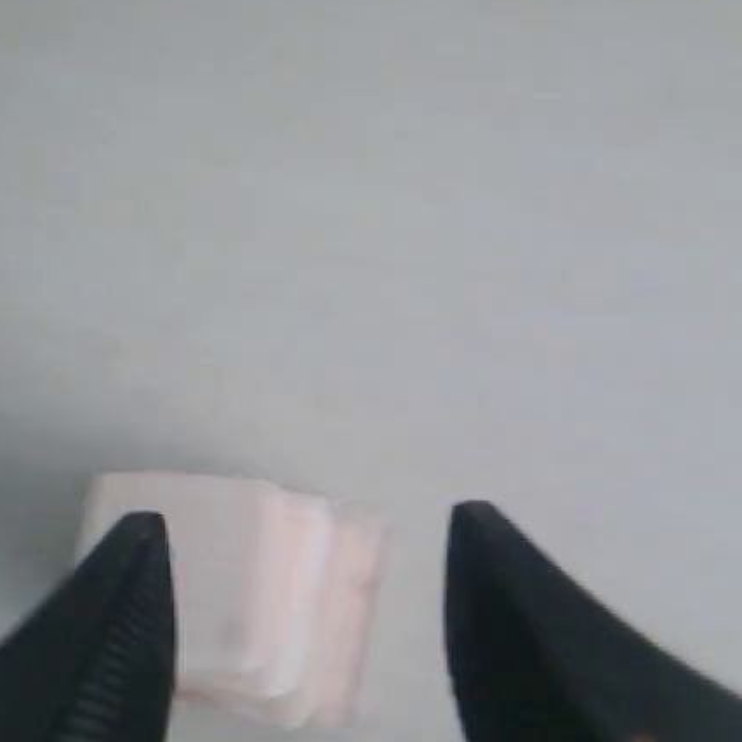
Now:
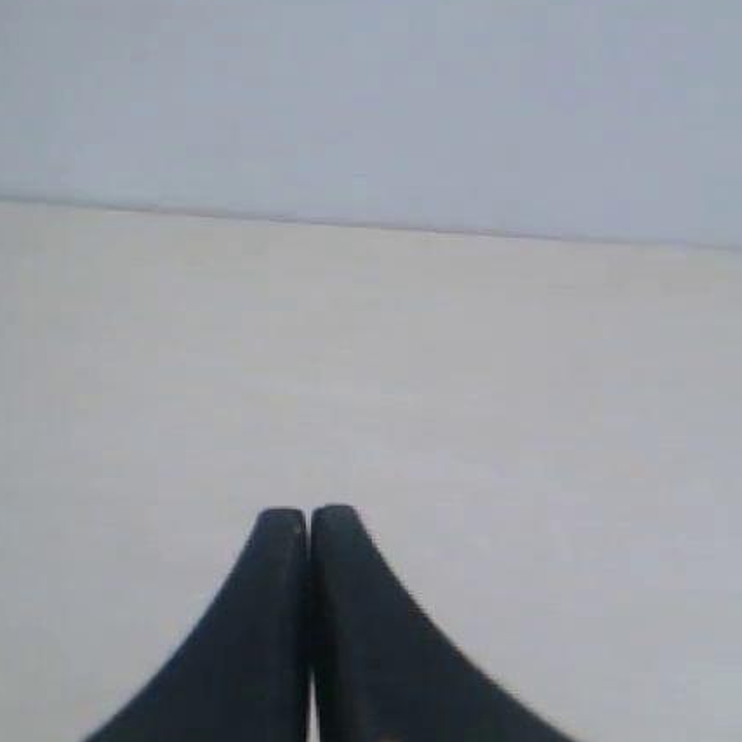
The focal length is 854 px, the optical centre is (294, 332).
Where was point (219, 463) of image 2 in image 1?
[578, 247]
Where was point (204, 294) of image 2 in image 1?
[554, 59]
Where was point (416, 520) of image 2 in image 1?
out of view
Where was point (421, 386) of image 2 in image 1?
out of view
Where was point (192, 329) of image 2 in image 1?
[541, 99]
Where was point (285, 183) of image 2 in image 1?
out of view
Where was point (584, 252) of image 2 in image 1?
out of view
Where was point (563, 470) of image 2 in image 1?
out of view
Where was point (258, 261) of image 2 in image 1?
[615, 22]
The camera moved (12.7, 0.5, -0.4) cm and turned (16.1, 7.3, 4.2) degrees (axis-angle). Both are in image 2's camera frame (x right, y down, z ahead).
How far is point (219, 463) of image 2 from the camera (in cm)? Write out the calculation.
Match in image 1: (578, 247)
Lens distortion: small
Without the rotation = (578, 247) rotated by (-16.1, -7.3, -4.2) degrees = (465, 472)
Disparity in x = 465 − 219 = 246 px
Pixels from centre = 465 − 294 = 171 px
Depth = (focal length × move right − pixels from centre × move ahead) ÷ disparity = (854 × 12.7 − 171 × (-0.4)) ÷ 246 = (10845.8 − (-68.4)) ÷ 246 = 10914.2 ÷ 246 = 44.4 cm
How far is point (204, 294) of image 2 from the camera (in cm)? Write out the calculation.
Match in image 1: (554, 59)
Lens distortion: small
Without the rotation = (554, 59) rotated by (-16.1, -7.3, -4.2) degrees = (418, 299)
Disparity in x = 418 − 204 = 214 px
Pixels from centre = 418 − 294 = 124 px
Depth = (focal length × move right − pixels from centre × move ahead) ÷ disparity = (854 × 12.7 − 124 × (-0.4)) ÷ 214 = (10845.8 − (-49.6)) ÷ 214 = 10895.4 ÷ 214 = 50.9 cm
